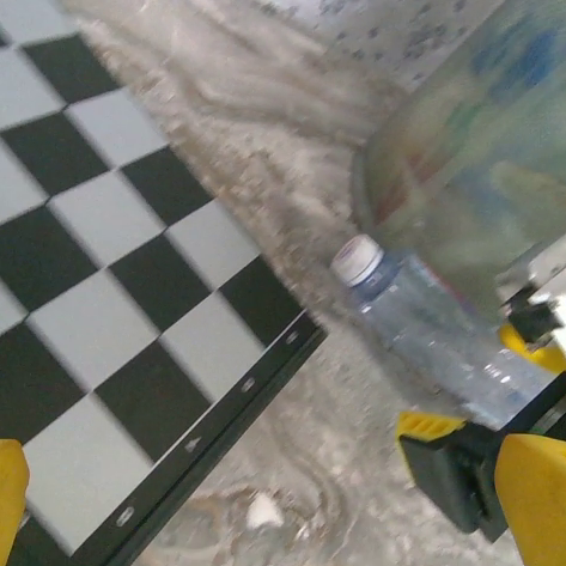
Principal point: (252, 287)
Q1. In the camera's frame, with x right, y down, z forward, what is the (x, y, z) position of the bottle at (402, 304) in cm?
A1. (9.9, 1.1, 30.9)

